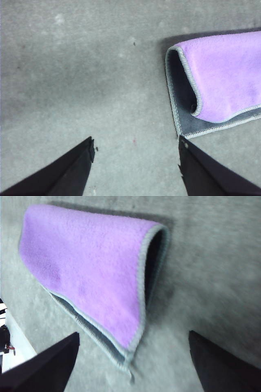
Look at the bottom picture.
Note to self: check how much farther point (x=25, y=354) is from the camera than point (x=75, y=257). Roughly is fine.
=> ~19 centimetres
Please compute the straight-line distance between the cloth @ (x=89, y=273) and point (x=182, y=302). Roughly is fine.
=> ~9 centimetres
Work out how far point (x=116, y=333) is from point (x=134, y=357). Roughly is fine.
=> ~3 centimetres
Depth reading at the cloth @ (x=89, y=273)? Roughly is fine.
=> ~18 centimetres
Can you tell if point (x=134, y=357) is more than 30 centimetres away from the camera? (Y/N)
=> N
Calculate the distance from point (x=25, y=354) to point (x=173, y=331). Roughly is fine.
=> ~36 centimetres
Which of these two is further from the camera: point (x=183, y=289), point (x=116, y=333)?
=> point (x=116, y=333)
